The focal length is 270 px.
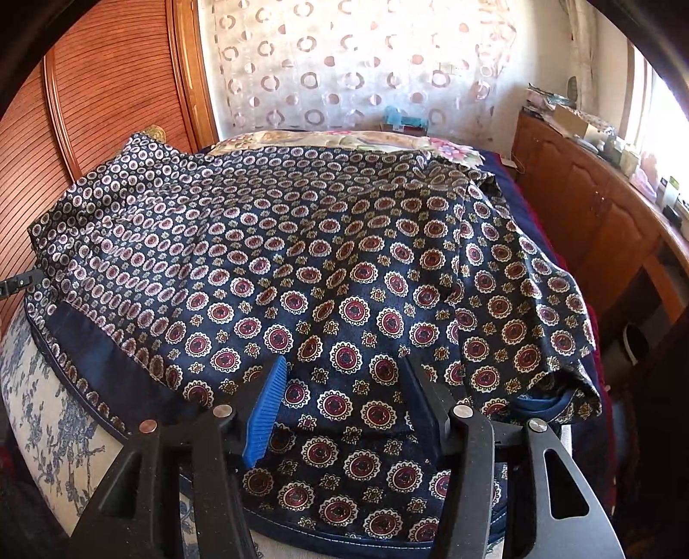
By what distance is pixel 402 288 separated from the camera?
0.15m

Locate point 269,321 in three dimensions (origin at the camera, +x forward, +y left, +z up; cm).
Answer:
(15.1, 4.2, -1.6)

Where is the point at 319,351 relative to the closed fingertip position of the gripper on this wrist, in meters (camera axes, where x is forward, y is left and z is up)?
(0.005, 0.012, 0.007)

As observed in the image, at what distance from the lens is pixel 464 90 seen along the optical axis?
1.27m

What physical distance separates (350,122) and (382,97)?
12.01 inches

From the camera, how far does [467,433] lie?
0.211ft

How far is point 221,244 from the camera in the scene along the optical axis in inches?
7.55

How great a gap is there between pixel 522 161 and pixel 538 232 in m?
1.22

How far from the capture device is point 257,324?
0.15 metres

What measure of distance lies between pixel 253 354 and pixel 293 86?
6.812ft

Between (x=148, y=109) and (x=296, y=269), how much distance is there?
4.076ft

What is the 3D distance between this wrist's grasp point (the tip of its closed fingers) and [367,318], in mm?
28

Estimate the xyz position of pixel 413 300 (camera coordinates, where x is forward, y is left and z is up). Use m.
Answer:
(0.145, -0.039, -0.004)

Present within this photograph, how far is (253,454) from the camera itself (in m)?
0.07

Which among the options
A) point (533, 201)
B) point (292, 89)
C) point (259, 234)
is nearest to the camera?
point (259, 234)

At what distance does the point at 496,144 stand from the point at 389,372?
2.09 meters

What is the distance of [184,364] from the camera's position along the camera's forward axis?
131 millimetres

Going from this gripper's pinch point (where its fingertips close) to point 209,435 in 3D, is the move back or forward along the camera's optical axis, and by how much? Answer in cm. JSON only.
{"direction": "back", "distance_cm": 6.7}

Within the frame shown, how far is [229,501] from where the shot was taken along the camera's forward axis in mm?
42

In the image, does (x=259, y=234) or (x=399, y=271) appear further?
(x=259, y=234)

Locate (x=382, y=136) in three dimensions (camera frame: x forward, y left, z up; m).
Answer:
(1.120, -0.194, 0.762)

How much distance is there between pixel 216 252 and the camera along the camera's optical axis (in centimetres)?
18.7

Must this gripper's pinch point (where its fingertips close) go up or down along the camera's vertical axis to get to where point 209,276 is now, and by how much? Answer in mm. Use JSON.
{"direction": "up", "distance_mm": 49}

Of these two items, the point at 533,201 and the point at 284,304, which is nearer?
the point at 284,304

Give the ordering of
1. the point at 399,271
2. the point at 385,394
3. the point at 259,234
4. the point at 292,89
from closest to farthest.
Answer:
the point at 385,394, the point at 399,271, the point at 259,234, the point at 292,89

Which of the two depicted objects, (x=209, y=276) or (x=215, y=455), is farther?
(x=209, y=276)

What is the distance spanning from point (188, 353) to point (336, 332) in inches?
3.45
